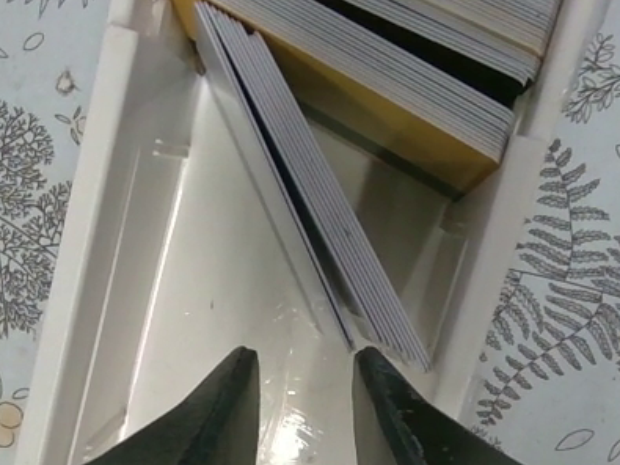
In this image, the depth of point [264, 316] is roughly 8 inches.
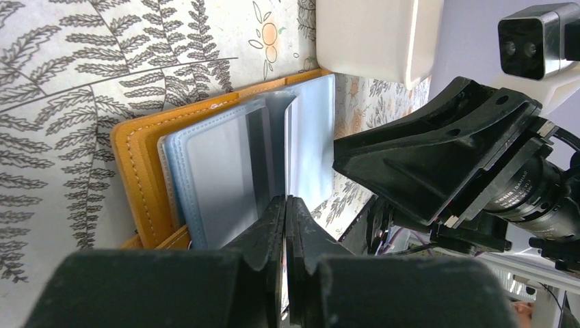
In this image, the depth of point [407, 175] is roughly 8 inches.
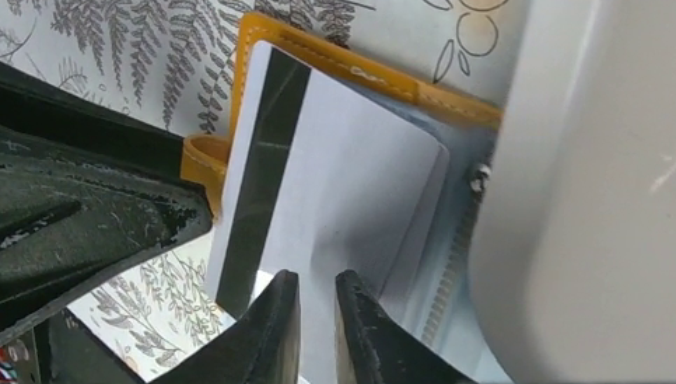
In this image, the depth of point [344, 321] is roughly 4 inches.
